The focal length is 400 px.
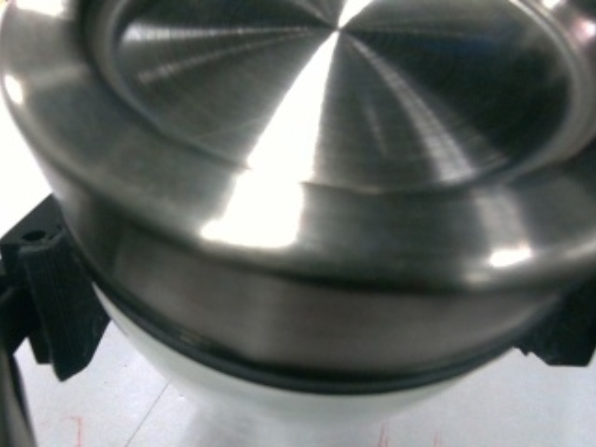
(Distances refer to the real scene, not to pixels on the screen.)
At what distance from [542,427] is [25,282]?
21.2 cm

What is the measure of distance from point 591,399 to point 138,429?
8.07 inches

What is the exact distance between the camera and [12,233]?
0.243 ft

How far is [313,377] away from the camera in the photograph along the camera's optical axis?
0.215 ft

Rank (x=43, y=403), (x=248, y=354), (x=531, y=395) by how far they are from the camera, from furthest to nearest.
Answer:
(x=531, y=395), (x=43, y=403), (x=248, y=354)

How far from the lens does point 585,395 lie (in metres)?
0.197

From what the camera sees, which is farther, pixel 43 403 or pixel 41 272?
pixel 43 403

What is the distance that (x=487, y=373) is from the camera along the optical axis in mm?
197

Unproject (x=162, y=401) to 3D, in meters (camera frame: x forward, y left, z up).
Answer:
(0.174, 0.060, -0.079)

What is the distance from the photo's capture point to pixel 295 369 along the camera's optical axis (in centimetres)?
6.5

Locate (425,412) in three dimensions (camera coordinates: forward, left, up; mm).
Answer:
(184, -56, -84)

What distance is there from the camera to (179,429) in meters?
0.169

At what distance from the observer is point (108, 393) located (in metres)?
0.173

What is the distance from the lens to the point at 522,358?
0.202 metres

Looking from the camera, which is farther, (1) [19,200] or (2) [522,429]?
(1) [19,200]
